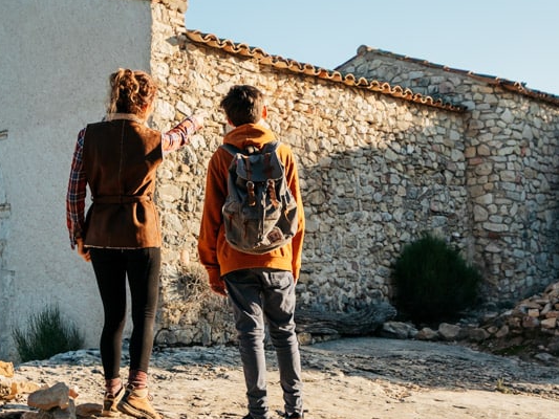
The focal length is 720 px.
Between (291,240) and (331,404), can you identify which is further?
(331,404)

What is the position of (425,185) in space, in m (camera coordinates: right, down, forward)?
(2.09, -0.35, 10.64)

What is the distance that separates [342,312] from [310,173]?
1771mm

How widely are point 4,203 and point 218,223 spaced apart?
5.69 metres

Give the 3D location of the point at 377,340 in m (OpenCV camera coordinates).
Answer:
(1.13, 1.54, 8.60)

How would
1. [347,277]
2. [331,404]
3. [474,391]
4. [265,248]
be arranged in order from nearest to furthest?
[265,248] → [331,404] → [474,391] → [347,277]

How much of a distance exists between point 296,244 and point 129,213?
0.88 m

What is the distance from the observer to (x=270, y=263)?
3.48m

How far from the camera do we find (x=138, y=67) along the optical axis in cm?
727

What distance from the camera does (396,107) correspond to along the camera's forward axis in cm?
1033

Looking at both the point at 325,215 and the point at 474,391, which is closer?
the point at 474,391

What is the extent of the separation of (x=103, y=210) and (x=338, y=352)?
4.45 meters

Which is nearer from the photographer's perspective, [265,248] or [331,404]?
[265,248]

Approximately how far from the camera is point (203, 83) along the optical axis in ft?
25.4

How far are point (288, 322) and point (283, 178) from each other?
71 cm

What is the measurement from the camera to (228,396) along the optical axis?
4861mm

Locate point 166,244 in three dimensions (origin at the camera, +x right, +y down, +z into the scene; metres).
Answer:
(-1.14, 0.35, 7.16)

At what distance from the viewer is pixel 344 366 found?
6.78 metres

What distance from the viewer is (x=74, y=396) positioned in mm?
4250

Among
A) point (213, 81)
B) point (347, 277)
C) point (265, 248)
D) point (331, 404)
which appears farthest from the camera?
point (347, 277)

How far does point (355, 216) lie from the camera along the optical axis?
9415mm

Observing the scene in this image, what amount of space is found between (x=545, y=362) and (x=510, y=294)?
3.21 m

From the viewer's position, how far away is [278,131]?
28.1 ft
